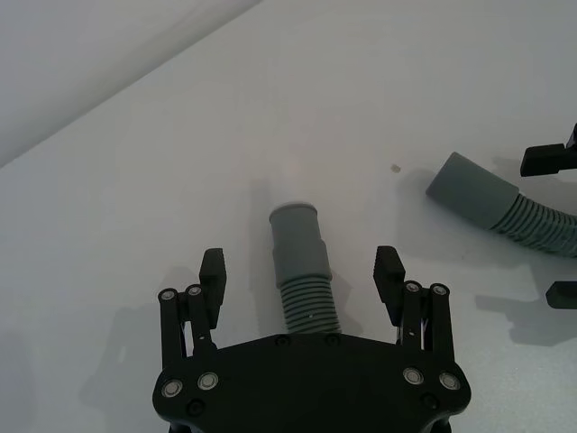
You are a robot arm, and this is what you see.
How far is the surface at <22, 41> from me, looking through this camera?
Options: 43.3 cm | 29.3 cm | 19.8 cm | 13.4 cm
19.8 cm
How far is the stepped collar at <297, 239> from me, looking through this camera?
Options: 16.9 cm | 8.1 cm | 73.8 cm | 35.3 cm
16.9 cm
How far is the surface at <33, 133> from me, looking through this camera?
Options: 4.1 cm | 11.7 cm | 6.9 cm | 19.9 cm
19.9 cm
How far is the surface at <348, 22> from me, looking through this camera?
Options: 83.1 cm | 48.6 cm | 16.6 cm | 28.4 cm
28.4 cm
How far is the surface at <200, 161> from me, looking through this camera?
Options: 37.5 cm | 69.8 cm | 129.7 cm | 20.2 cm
20.2 cm
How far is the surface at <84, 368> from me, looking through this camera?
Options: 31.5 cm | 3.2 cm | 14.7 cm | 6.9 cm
14.7 cm
